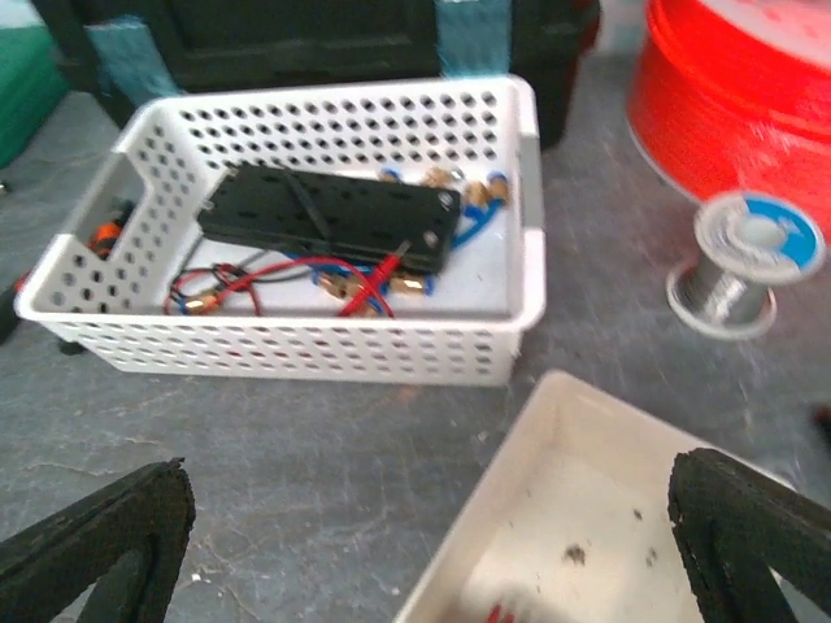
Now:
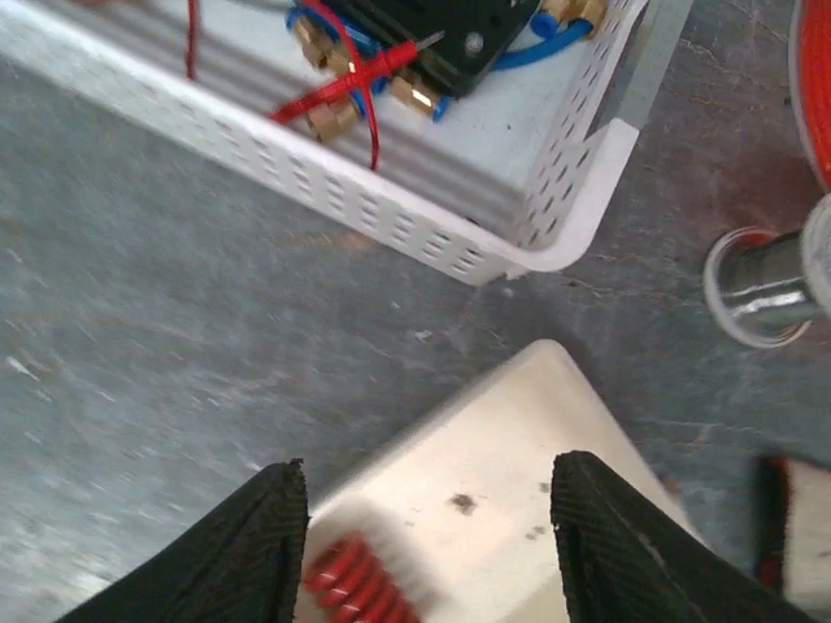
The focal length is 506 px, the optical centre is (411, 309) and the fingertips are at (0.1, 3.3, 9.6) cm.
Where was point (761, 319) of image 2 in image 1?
[738, 315]
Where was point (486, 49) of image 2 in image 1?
[440, 238]
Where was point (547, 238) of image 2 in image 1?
[519, 311]
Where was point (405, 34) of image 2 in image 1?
[386, 252]
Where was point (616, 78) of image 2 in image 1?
[519, 213]
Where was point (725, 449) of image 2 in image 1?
[774, 423]
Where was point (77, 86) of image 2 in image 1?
[193, 365]
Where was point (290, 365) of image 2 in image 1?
[394, 498]
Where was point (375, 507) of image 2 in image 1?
[504, 584]
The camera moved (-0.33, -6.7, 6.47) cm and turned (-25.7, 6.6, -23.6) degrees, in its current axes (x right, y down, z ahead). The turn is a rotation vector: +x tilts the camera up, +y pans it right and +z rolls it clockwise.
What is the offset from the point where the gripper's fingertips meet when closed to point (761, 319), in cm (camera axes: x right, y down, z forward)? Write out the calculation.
Match in image 1: (738, 315)
Lens distortion: small
With the camera's turn undone = (738, 315) rotated by (25.7, -6.6, 23.6) degrees = (689, 210)
Disparity in y = 210 - 319 = -109 px
Pixels from centre = 210 - 309 = -99 px
Depth = (focal length * move down - pixels from centre * move ahead) / disparity = (506 * (-6.7) - (-99) * 6.47) / (-109) = (-3390.2 - (-640.53)) / (-109) = -2749.67 / (-109) = 25.2 cm
Right of the camera ~ 17.7 cm
Down from the camera ~ 0.5 cm
From the fingertips = (right, down, depth) - fingertips = (17.7, 0.5, 25.2) - (0.1, 3.3, 9.6) = (17.6, -2.8, 15.6) cm
If I closed now, would that point be between the fingertips? no
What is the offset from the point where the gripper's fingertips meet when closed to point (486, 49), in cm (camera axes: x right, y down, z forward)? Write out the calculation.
Match in image 1: (440, 238)
Lens distortion: small
With the camera's turn undone = (440, 238) rotated by (25.7, -6.6, 23.6) degrees = (465, -10)
Disparity in y = -10 - 49 = -59 px
Pixels from centre = -10 - 309 = -319 px
Depth = (focal length * move down - pixels from centre * move ahead) / disparity = (506 * (-6.7) - (-319) * 6.47) / (-59) = (-3390.2 - (-2063.93)) / (-59) = -1326.27 / (-59) = 22.5 cm
Right of the camera = (x - centre x) * depth / focal length = (486 - 411) * 22.5 / 506 = 3.3 cm
Down from the camera = (y - centre y) * depth / focal length = (49 - 309) * 22.5 / 506 = -11.6 cm
From the fingertips = (right, down, depth) - fingertips = (3.3, -11.6, 22.5) - (0.1, 3.3, 9.6) = (3.2, -14.9, 12.9) cm
If I closed now, would that point be between the fingertips? no
